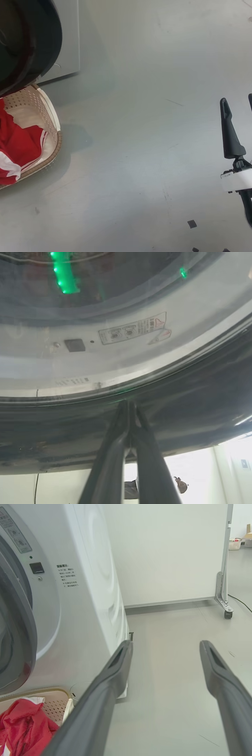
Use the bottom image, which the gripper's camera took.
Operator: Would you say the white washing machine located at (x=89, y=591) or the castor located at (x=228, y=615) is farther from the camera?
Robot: Farther: the castor
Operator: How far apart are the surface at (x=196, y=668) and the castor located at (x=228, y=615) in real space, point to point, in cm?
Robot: Around 45.0 centimetres, point to point.
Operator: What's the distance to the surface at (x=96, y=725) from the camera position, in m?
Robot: That's 0.063 metres.
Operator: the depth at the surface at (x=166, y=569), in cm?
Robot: I'd say 96.0 centimetres.
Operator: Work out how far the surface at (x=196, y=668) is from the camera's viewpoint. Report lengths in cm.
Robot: About 66.5 centimetres from the camera.
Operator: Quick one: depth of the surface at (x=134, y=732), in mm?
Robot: Its depth is about 503 millimetres.
